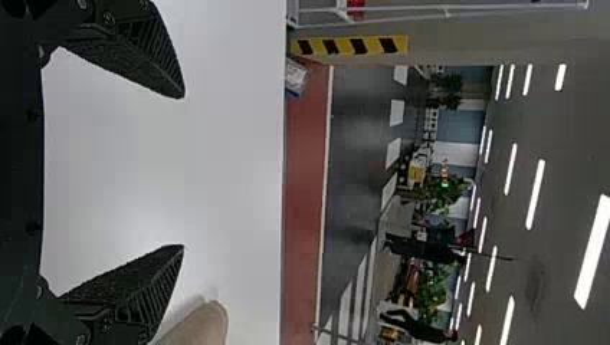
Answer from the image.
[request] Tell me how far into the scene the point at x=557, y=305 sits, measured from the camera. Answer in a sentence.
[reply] The distance from the camera to the point at x=557, y=305 is 4.02 m.
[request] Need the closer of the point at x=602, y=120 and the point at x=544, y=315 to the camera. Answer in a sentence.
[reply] Comparing how far the point at x=602, y=120 and the point at x=544, y=315 are from the camera, the nearer is the point at x=602, y=120.
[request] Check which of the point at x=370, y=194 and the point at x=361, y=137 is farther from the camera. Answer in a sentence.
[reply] Out of the point at x=370, y=194 and the point at x=361, y=137, the one further from the camera is the point at x=370, y=194.
